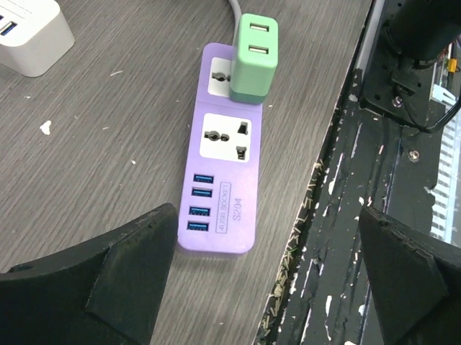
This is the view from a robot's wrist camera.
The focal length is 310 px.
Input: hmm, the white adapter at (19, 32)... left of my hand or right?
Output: left
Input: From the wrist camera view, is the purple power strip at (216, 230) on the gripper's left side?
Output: yep
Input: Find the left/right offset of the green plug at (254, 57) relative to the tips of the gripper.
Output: 0.8 centimetres left
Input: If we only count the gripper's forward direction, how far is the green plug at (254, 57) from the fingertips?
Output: 9.2 centimetres
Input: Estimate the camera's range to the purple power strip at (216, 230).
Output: 19.3 centimetres
